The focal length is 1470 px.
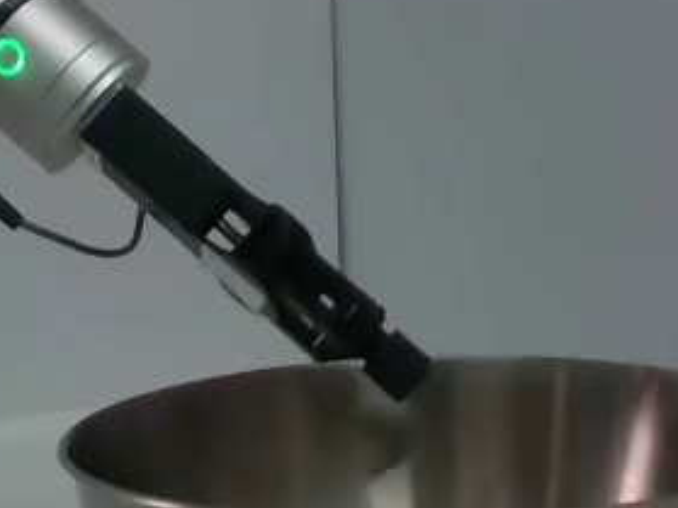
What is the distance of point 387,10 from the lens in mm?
1001

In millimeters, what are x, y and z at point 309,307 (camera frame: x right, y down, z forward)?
(-10, 19, 509)

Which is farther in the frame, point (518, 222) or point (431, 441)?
point (518, 222)

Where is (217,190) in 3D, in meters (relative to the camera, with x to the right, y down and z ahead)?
(-0.042, -0.022, 0.504)

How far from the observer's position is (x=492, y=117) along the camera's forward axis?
36.34 inches

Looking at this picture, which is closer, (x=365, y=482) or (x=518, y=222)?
(x=365, y=482)

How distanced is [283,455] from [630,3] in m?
0.401

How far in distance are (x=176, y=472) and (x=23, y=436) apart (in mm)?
395

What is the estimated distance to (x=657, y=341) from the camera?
830 mm

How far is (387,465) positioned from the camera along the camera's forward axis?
541 millimetres

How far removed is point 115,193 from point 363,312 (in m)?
0.462

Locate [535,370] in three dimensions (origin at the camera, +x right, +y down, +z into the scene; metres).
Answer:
(0.070, 0.042, 0.532)

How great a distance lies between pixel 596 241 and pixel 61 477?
1.091 feet

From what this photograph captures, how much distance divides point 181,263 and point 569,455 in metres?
0.500

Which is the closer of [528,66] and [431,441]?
[431,441]

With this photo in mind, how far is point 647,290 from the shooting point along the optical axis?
0.832m

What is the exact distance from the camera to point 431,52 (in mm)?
966

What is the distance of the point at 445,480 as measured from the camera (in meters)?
0.537

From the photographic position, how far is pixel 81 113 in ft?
1.651

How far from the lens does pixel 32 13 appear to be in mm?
503

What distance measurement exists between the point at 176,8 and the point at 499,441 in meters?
0.514
